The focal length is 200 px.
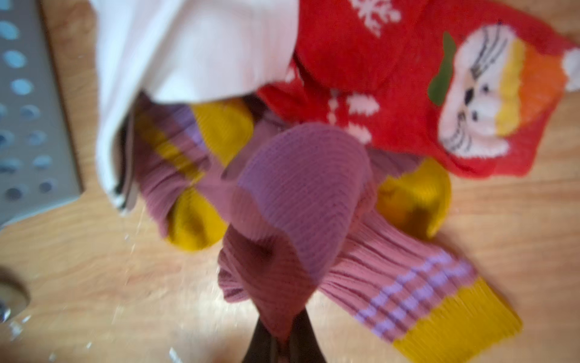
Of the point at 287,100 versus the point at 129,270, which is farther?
the point at 129,270

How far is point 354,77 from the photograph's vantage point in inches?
3.47

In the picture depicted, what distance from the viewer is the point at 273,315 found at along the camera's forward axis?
7.0cm

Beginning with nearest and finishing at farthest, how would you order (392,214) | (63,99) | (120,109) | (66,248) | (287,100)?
(120,109), (287,100), (392,214), (63,99), (66,248)

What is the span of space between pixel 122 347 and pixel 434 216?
0.901 ft

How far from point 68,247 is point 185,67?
210 mm

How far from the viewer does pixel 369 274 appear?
13.5 cm

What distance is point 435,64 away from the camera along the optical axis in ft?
0.320

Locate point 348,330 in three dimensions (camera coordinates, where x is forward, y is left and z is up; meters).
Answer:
(0.152, -0.048, -0.107)

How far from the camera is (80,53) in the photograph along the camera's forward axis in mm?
143

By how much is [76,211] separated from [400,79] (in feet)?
0.809

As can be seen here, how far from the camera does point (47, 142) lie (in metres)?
0.138

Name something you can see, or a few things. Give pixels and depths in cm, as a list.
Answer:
- red sock (392, 63): 8.8 cm
- white sock (188, 56): 6.3 cm
- buried purple sock (169, 175): 12.1 cm

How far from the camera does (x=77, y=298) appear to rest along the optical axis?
184mm

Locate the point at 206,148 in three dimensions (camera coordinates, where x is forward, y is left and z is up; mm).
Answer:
(124, 47, 16)

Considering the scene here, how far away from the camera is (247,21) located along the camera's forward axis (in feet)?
0.212

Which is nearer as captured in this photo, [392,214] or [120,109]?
[120,109]

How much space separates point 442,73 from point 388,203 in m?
0.068
